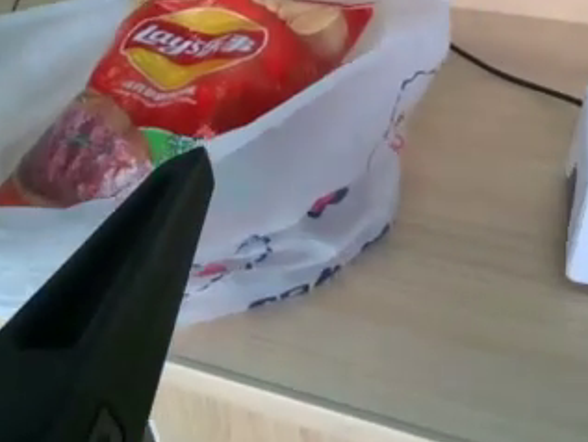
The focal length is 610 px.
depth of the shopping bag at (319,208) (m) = 0.30
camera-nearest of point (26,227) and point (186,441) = point (26,227)
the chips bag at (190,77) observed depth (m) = 0.35
